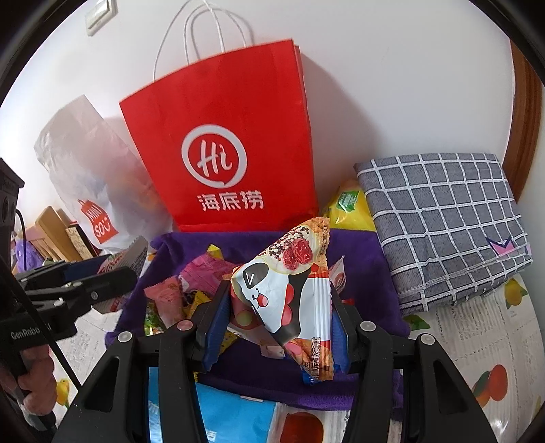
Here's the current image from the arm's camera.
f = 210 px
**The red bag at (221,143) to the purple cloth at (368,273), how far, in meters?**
Around 0.225 meters, point to point.

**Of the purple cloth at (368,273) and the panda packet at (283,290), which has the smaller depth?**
That would be the panda packet.

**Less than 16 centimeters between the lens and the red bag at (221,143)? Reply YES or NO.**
NO

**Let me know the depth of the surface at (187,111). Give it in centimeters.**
The camera is 18.9 centimeters from the surface at (187,111).

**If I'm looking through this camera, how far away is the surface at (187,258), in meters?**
Roughly 0.323 meters from the viewpoint.

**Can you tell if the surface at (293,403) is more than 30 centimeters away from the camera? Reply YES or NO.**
NO

